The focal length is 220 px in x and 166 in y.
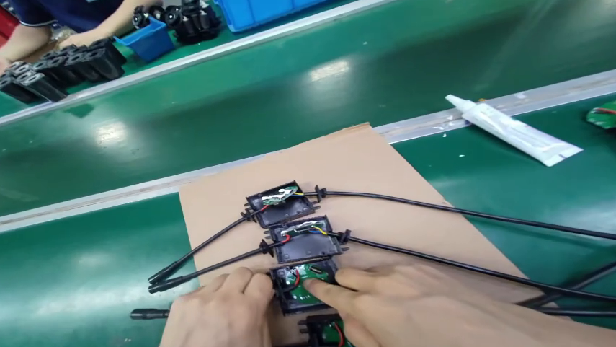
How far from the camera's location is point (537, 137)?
1.011ft

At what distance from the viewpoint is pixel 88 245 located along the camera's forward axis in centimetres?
25.0

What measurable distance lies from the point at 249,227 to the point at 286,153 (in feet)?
0.454

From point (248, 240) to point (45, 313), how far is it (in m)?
0.297

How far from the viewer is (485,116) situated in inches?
12.32

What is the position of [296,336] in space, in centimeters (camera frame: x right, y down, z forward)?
(-1.1, 20.1, 19.8)

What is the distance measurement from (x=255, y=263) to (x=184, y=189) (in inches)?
6.64

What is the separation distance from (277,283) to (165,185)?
241mm

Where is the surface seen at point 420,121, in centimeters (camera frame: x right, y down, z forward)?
(14.2, -9.0, 34.7)

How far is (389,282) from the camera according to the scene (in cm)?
15.9

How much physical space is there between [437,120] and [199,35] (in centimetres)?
61.0

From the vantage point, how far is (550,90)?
356 millimetres

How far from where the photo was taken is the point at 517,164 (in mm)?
299

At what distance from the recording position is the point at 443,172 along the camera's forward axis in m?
0.292

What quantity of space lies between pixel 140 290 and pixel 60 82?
2.477 feet

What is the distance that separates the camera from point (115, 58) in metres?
0.522

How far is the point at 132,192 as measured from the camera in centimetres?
30.1

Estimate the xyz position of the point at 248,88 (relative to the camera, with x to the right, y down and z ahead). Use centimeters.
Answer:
(-13.2, -24.1, 48.3)
